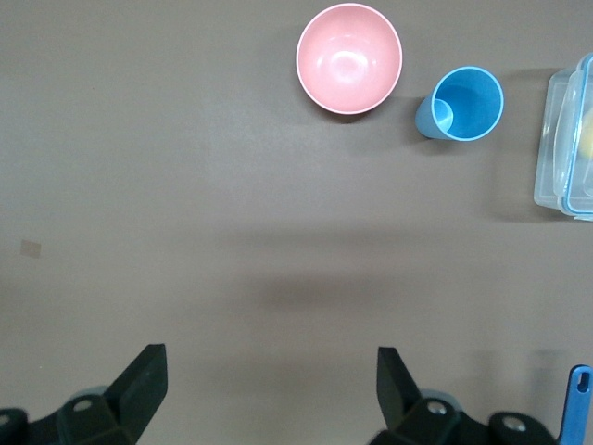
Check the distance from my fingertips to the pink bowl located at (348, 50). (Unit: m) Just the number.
0.443
